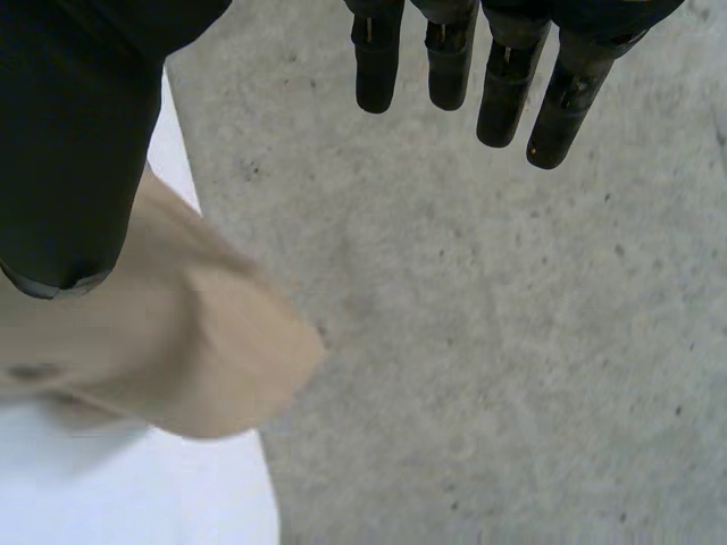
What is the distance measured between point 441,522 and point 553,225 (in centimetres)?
36.1

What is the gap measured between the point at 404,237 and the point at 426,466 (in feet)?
0.86

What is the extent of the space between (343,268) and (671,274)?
13.75 inches

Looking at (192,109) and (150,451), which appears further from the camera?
(192,109)

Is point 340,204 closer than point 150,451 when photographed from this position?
No

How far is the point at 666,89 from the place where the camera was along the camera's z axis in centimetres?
45.6

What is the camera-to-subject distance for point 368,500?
20.66 inches

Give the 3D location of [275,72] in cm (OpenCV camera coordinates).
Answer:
(-9.7, -22.7, 51.5)

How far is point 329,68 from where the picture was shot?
1.659 ft

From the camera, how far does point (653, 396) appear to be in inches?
18.63

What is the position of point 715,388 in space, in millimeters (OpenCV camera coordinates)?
(373, 126, 464)

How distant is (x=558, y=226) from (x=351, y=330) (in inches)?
10.01

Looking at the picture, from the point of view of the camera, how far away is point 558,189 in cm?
47.7

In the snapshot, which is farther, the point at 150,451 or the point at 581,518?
the point at 581,518

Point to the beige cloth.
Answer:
(193, 353)

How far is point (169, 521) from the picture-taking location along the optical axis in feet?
1.13

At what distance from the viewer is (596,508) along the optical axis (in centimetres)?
48.7

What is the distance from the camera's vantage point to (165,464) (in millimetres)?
357
